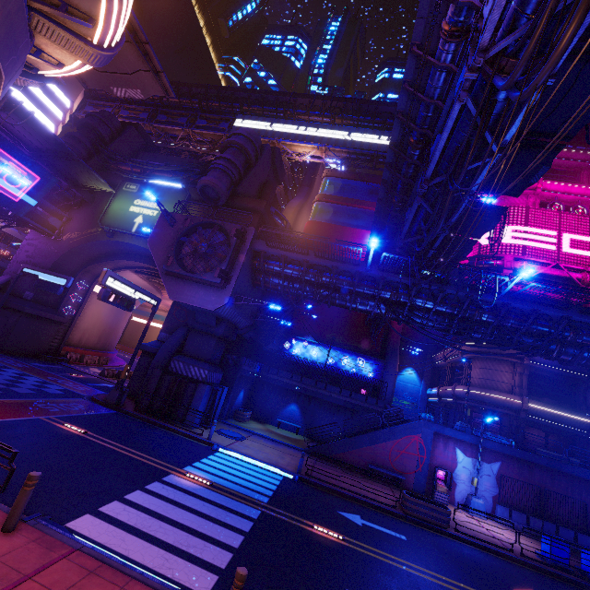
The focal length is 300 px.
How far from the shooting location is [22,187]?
2380cm

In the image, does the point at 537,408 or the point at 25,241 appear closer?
the point at 537,408

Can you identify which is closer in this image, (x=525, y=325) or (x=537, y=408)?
(x=525, y=325)

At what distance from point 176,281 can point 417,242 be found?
15.1 metres

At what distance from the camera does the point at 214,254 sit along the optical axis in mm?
18750

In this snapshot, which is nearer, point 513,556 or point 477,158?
point 477,158

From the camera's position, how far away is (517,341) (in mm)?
18031

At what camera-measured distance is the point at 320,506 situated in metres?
12.9

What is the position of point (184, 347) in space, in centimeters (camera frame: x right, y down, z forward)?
(-784, 371, 2100)

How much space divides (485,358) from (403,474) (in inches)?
600

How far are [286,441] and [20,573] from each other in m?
19.6

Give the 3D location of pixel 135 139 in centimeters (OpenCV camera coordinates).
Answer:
(-1857, -1803, 3425)

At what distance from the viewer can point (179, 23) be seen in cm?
7000

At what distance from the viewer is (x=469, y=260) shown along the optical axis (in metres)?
29.6

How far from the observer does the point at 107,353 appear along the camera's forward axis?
3875cm

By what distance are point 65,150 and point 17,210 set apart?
7.12m

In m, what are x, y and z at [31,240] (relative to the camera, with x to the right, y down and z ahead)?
(-25.66, -5.35, 28.77)

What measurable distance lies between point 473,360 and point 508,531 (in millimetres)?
15493

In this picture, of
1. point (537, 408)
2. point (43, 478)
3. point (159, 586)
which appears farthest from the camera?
point (537, 408)

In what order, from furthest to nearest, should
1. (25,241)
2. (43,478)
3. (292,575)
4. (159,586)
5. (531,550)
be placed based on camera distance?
(25,241) → (531,550) → (43,478) → (292,575) → (159,586)

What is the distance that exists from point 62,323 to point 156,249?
17.7 metres

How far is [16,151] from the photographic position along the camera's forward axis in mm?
22344

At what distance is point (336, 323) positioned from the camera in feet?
125
